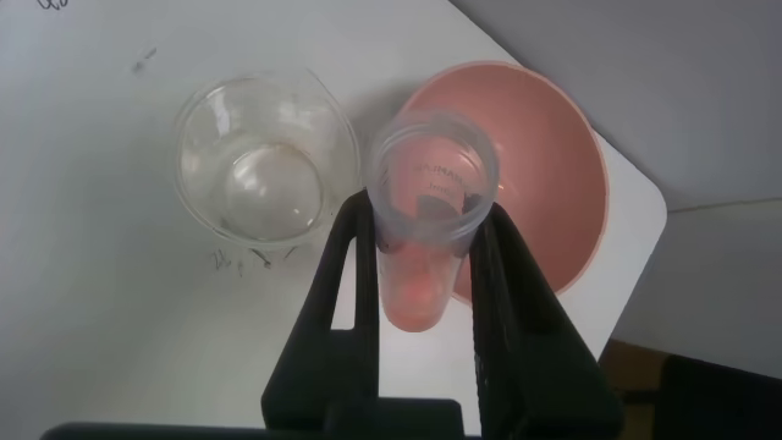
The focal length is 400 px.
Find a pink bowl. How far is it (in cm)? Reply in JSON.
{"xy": [552, 197], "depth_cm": 28.4}
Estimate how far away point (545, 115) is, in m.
0.27
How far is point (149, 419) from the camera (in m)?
0.24
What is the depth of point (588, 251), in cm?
24.8
